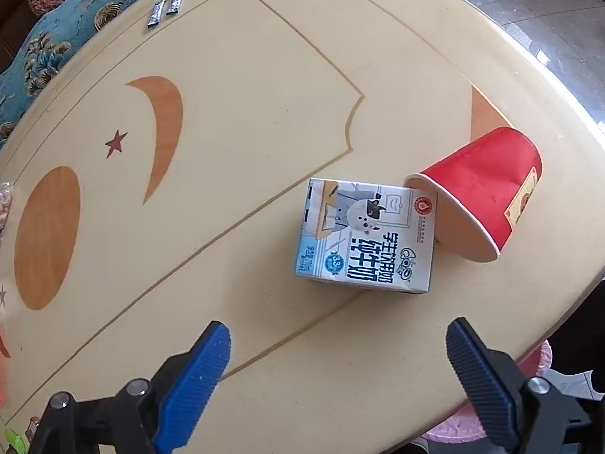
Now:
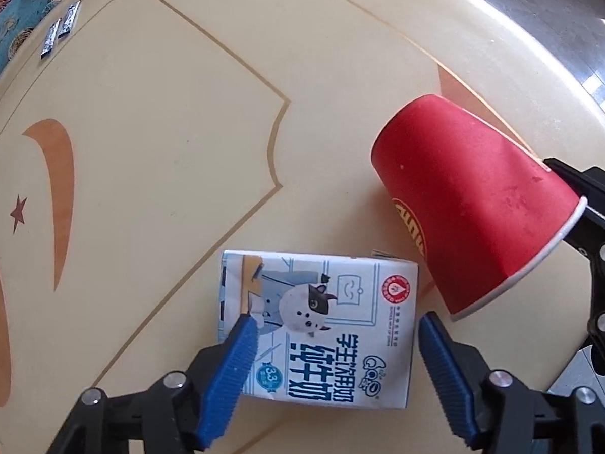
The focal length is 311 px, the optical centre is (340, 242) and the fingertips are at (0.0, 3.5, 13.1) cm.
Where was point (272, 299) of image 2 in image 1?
[342, 209]
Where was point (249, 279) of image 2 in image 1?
[328, 195]
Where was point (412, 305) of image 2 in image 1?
[433, 217]
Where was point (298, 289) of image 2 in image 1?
[361, 202]
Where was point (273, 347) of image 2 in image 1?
[340, 241]
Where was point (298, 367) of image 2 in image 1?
[356, 256]
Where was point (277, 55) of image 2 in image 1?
[357, 63]
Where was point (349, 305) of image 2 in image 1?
[393, 214]
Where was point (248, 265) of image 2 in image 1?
[328, 186]
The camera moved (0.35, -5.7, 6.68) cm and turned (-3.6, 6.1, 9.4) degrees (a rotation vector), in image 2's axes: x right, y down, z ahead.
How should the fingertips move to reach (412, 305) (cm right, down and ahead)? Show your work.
In image 1: (433, 217)
Lens distortion: small
With the camera's turn undone = (433, 217) rotated by (3.6, -6.1, -9.4) degrees = (392, 186)
Disparity in y = 186 - 305 = -119 px
Pixels from centre = 186 - 242 = -56 px
Depth = (focal length · move down - pixels from centre · move ahead) / disparity = (311 · (-5.7) - (-56) · 6.68) / (-119) = (-1772.7 - (-374.08)) / (-119) = -1398.62 / (-119) = 11.8 cm
Right of the camera = (x - centre x) · depth / focal length = (412 - 340) · 11.8 / 311 = 2.7 cm
Down from the camera = (y - centre y) · depth / focal length = (305 - 242) · 11.8 / 311 = 2.4 cm
Offset = (right, down, depth) - fingertips = (2.7, 2.4, 11.8) - (0.0, 3.5, 13.1) = (2.7, -1.1, -1.3) cm
If I closed now, would that point be between the fingertips? maybe
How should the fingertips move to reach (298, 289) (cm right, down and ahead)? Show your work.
In image 1: (361, 202)
Lens distortion: small
With the camera's turn undone = (361, 202) rotated by (3.6, -6.1, -9.4) degrees = (320, 182)
Disparity in y = 182 - 289 = -107 px
Pixels from centre = 182 - 242 = -60 px
Depth = (focal length · move down - pixels from centre · move ahead) / disparity = (311 · (-5.7) - (-60) · 6.68) / (-107) = (-1772.7 - (-400.8)) / (-107) = -1371.9 / (-107) = 12.8 cm
Right of the camera = (x - centre x) · depth / focal length = (298 - 340) · 12.8 / 311 = -1.7 cm
Down from the camera = (y - centre y) · depth / focal length = (289 - 242) · 12.8 / 311 = 1.9 cm
Offset = (right, down, depth) - fingertips = (-1.7, 1.9, 12.8) - (0.0, 3.5, 13.1) = (-1.7, -1.6, -0.3) cm
If I closed now, would that point be between the fingertips? maybe
